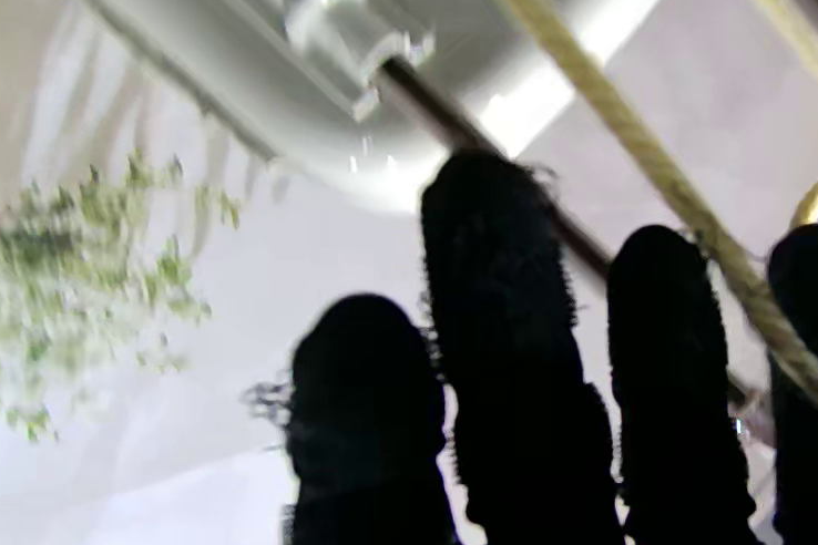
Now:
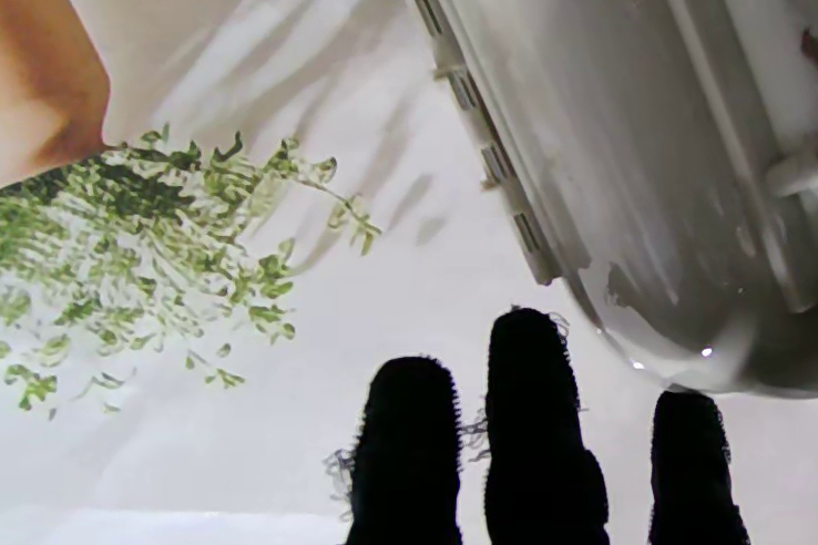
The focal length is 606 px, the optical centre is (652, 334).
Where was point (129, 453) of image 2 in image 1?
[128, 445]
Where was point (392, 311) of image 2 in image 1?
[280, 264]
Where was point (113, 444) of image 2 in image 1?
[113, 442]
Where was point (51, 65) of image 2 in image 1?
out of view
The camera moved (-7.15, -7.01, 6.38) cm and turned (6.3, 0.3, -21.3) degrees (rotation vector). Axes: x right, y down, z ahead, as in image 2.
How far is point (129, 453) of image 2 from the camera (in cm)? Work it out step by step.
Same point in image 1: (128, 445)
Lens distortion: small
With the camera's turn undone = (128, 445) rotated by (-6.3, -0.3, 21.3) degrees = (101, 311)
Shift in y = 311 - 453 = -142 px
Pixels from centre = 311 - 334 = -23 px
Depth = (focal length * move down - pixels from centre * move ahead) / shift = (606 * (-7.01) - (-23) * 6.38) / (-142) = (-4248.06 - (-146.74)) / (-142) = -4101.32 / (-142) = 28.9 cm
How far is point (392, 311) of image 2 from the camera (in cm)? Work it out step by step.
Same point in image 1: (280, 264)
Lens distortion: small
With the camera's turn undone = (280, 264) rotated by (-6.3, -0.3, 21.3) degrees = (321, 201)
Shift in y = 201 - 311 = -110 px
Pixels from centre = 201 - 334 = -133 px
Depth = (focal length * move down - pixels from centre * move ahead) / shift = (606 * (-7.01) - (-133) * 6.38) / (-110) = (-4248.06 - (-848.54)) / (-110) = -3399.52 / (-110) = 30.9 cm
